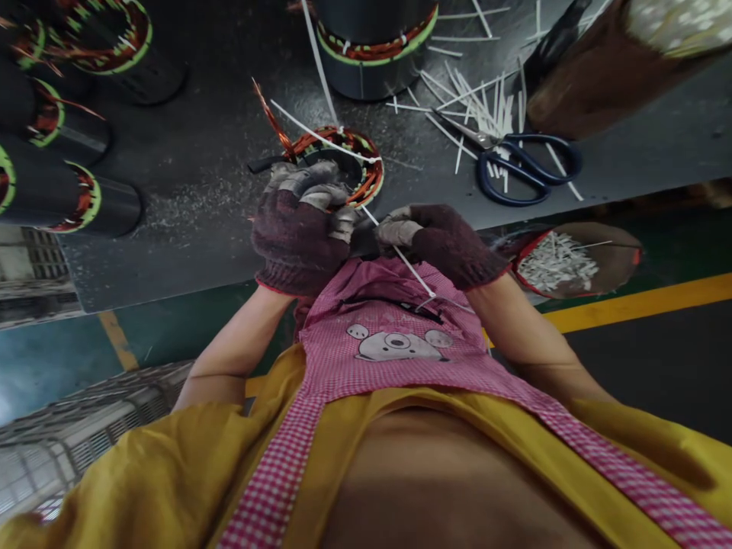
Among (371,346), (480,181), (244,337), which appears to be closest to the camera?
(244,337)

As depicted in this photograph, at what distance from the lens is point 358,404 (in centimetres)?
18.8

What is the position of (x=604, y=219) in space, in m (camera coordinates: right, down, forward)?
(0.722, -0.227, 0.829)

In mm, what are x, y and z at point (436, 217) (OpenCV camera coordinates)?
(63, -69, 228)

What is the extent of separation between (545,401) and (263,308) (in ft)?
0.876

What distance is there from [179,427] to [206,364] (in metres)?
0.134

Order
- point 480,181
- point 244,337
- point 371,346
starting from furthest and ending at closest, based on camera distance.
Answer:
point 371,346 > point 480,181 > point 244,337

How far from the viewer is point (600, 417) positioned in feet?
0.676

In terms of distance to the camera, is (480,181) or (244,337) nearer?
(244,337)

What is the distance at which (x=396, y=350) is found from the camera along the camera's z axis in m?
0.335

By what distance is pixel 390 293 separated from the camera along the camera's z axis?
0.481 metres

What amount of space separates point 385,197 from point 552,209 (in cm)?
19.4

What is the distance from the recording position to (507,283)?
0.249 m

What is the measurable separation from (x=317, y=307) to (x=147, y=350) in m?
1.471

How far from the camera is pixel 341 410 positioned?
18.1cm

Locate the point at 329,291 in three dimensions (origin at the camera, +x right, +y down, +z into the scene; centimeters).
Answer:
(-8.0, 4.8, 49.9)

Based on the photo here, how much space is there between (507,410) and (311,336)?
23.4 cm

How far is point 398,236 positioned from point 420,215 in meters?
0.038

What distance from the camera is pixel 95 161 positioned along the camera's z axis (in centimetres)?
30.1

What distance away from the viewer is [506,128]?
11.77 inches

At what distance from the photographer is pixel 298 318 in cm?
53.2
